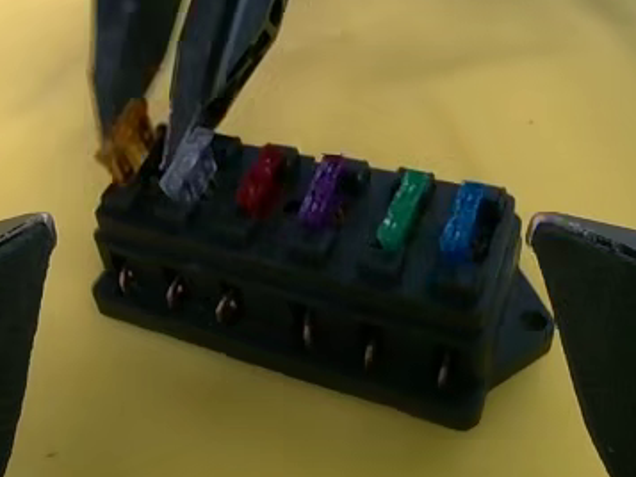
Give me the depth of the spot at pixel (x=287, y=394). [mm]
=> 159 millimeters
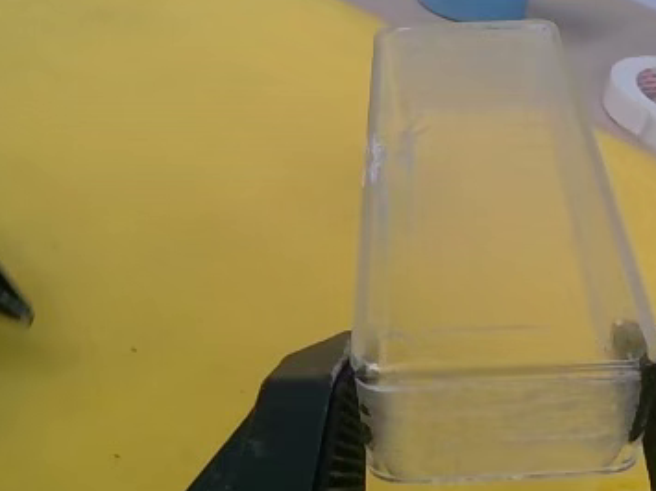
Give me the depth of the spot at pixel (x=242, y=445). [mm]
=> 69 millimeters
